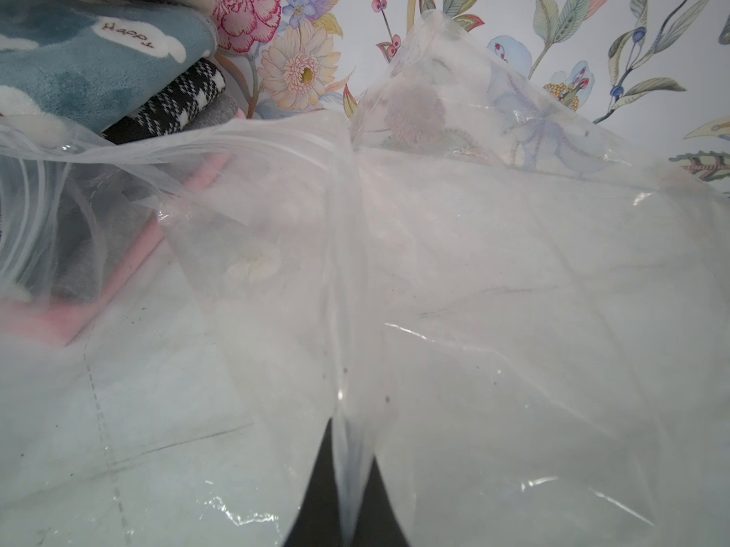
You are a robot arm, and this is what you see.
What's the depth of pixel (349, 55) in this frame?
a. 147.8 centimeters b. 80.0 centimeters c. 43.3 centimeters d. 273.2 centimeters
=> c
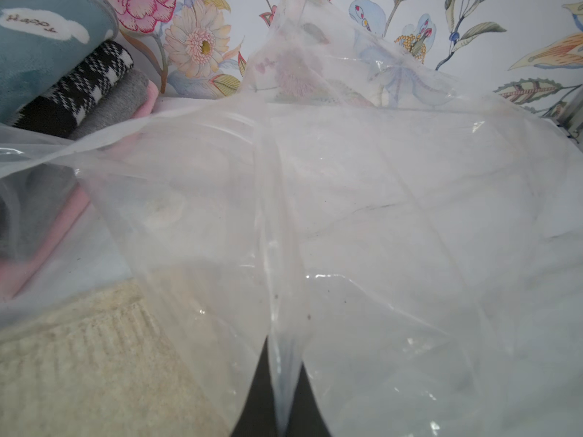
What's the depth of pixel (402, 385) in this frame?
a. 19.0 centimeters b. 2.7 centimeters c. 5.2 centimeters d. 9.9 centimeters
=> a
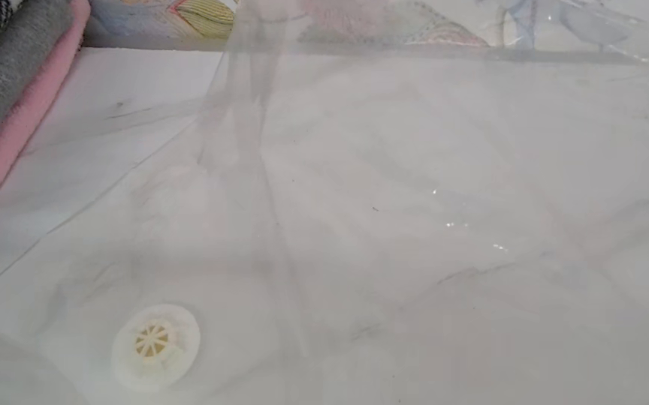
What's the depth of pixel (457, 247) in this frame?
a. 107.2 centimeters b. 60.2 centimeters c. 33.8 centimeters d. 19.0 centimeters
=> c
